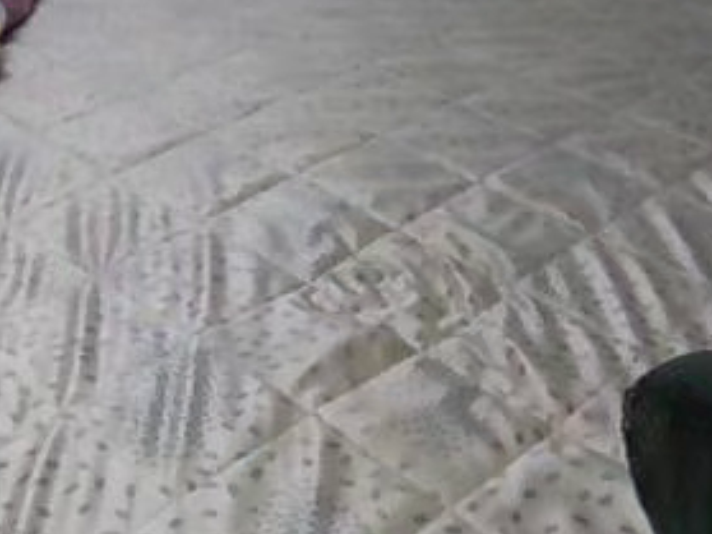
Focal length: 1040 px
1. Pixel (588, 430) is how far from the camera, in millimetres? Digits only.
592
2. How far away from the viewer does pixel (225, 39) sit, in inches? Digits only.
38.1
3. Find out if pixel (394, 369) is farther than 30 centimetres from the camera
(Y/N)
Y
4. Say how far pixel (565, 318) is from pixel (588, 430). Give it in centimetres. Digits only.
10.0
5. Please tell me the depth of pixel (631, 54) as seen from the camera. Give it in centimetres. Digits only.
101.1
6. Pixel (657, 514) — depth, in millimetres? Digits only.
105
